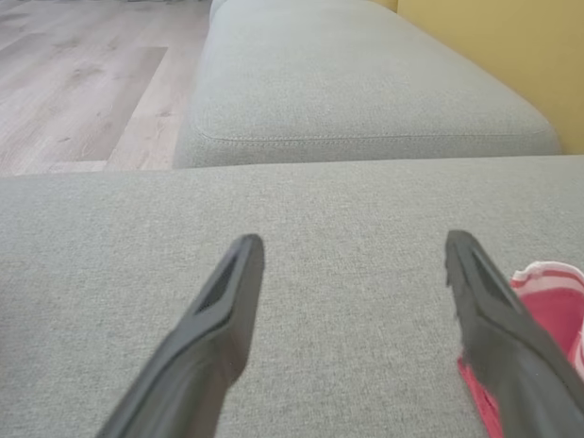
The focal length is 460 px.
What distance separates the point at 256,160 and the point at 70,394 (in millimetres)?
400

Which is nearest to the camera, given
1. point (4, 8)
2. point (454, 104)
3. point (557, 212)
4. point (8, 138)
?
point (557, 212)

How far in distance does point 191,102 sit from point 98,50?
180.6cm

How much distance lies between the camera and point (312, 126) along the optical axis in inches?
24.01

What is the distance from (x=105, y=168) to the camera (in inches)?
49.85

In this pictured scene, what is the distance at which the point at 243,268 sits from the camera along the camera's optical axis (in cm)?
9.2

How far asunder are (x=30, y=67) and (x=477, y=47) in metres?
1.84

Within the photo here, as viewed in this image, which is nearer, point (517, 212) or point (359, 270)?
point (359, 270)

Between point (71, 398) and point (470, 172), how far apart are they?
0.36 m

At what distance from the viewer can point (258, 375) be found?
9.31 inches

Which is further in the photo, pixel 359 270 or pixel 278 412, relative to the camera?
pixel 359 270

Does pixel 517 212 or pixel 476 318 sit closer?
pixel 476 318

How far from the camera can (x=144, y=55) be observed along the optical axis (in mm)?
2198

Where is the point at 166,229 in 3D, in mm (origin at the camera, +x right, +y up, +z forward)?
(-90, -8, 347)

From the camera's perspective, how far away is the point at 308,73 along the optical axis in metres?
0.72

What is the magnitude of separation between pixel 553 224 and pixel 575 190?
81 millimetres

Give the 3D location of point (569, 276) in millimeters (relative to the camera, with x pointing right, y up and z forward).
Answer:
(121, -25, 187)

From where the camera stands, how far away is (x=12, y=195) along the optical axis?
41.2 cm

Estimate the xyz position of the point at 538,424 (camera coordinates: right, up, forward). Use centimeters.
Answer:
(3.6, -3.0, 6.3)

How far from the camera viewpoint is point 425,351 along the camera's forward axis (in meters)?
0.24

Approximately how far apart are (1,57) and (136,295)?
2.33 metres

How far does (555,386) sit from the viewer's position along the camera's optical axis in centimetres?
6.5

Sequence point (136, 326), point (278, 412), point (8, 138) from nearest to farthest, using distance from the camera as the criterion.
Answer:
point (278, 412) → point (136, 326) → point (8, 138)
